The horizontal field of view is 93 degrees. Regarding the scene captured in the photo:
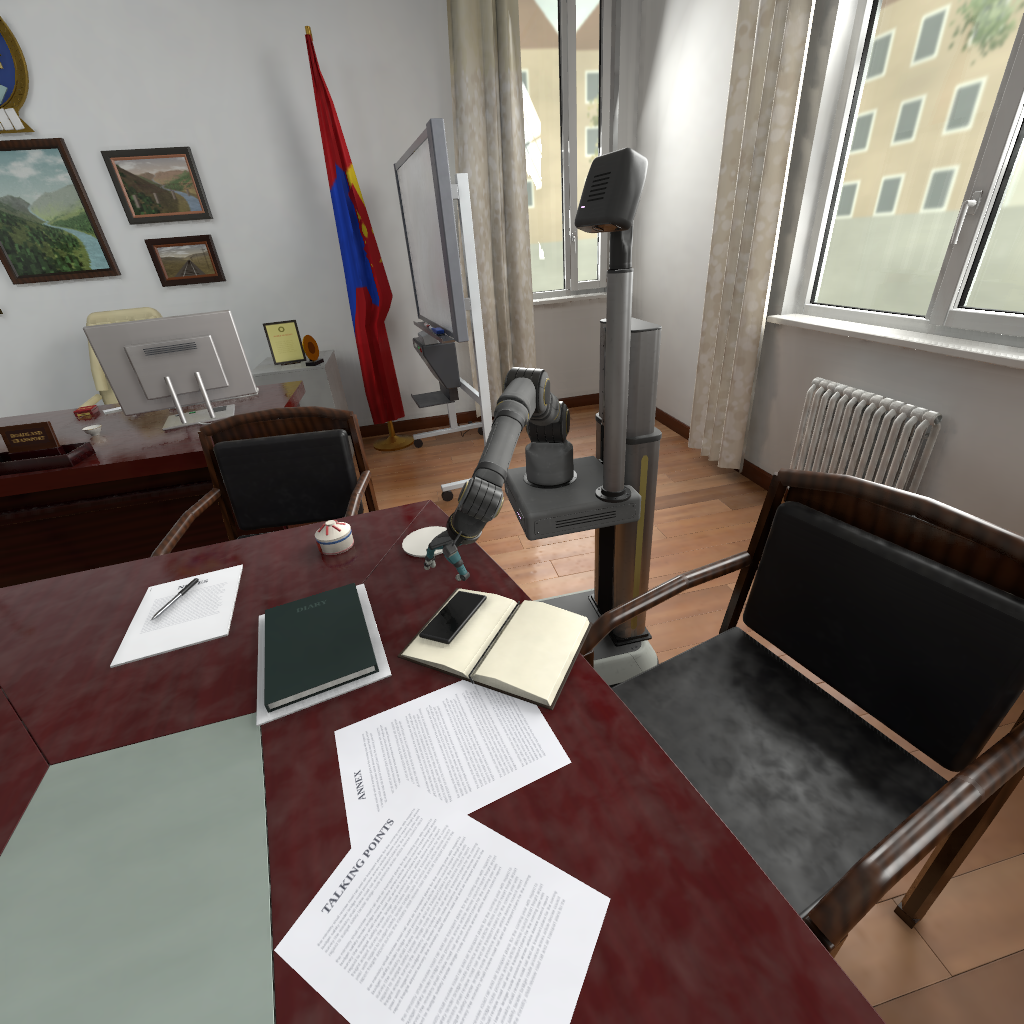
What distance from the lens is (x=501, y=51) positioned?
10.294 ft

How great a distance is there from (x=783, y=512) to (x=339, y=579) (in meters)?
1.010

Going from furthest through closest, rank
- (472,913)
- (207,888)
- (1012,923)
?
(1012,923)
(207,888)
(472,913)

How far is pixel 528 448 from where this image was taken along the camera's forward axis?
129.0 centimetres

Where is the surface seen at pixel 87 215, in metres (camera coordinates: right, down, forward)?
(-2.767, -1.932, 3.135)

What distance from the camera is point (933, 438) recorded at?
71.81 inches

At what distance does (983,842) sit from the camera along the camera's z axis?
1203 millimetres

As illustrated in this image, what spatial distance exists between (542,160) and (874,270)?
3336 mm

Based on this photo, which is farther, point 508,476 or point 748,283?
point 748,283

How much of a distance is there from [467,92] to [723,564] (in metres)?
3.602

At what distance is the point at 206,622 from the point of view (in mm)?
984

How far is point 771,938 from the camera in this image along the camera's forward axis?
48.9cm

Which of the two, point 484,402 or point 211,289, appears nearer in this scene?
point 484,402

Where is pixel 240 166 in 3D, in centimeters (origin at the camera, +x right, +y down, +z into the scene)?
(-180.6, -229.8, 319.9)

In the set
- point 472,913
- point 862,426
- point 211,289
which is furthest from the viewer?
point 211,289

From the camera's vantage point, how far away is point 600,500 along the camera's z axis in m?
1.199

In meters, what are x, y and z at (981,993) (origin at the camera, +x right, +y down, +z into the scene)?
(0.951, 0.975, 0.974)

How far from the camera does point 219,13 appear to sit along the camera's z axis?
2857 mm

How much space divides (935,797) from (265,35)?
453.0 cm

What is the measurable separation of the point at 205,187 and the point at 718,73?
10.657 feet

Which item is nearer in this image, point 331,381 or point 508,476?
point 508,476

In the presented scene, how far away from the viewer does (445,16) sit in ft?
10.085

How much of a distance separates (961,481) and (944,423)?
0.745ft
